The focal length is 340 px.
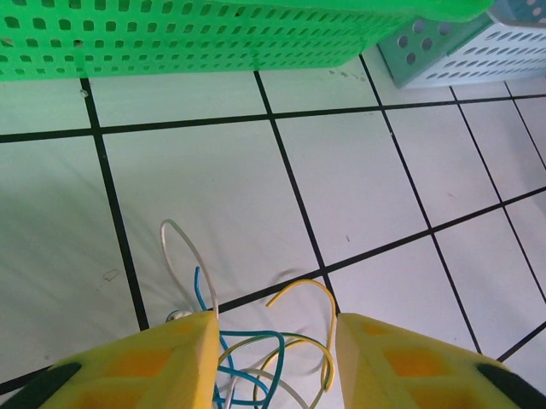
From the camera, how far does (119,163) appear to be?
164 mm

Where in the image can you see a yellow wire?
(310, 282)

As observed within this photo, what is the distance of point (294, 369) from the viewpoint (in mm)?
171

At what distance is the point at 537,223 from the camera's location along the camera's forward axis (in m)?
0.305

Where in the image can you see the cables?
(255,362)

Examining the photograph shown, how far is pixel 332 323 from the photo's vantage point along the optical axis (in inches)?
7.38

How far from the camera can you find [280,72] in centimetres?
22.5

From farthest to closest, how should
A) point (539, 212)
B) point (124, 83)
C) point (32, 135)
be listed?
point (539, 212) > point (124, 83) > point (32, 135)

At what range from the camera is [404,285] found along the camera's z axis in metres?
0.218

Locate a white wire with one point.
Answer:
(191, 247)

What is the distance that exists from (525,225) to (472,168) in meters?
0.074

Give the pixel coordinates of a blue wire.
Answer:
(197, 285)

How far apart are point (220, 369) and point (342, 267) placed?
9.0 centimetres

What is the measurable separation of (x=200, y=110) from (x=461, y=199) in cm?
21.3

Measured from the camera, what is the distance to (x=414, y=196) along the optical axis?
246mm

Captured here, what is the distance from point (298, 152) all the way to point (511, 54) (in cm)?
20.3

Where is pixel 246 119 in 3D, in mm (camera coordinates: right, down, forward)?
(-15, -52, 203)

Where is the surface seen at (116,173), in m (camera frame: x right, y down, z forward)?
(-0.075, -0.016, 0.162)

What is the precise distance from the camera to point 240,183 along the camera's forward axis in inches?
7.43

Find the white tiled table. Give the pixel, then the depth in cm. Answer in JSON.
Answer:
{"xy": [213, 169], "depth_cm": 18.4}

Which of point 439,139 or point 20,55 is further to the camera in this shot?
point 439,139
